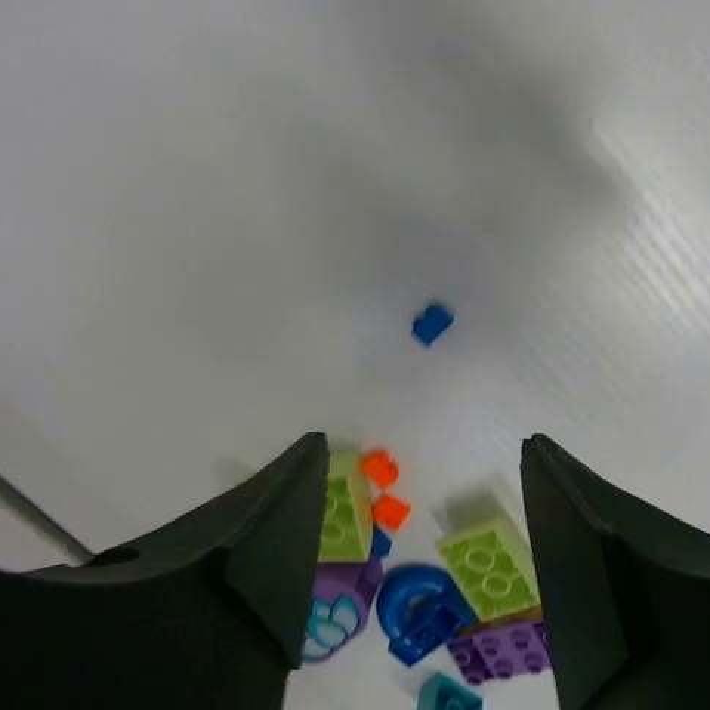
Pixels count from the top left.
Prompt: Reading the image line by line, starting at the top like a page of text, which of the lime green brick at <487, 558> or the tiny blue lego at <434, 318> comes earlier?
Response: the tiny blue lego

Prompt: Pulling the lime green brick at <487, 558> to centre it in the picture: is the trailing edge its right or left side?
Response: right

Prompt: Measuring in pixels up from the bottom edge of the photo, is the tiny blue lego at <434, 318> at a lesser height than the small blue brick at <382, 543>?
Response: no

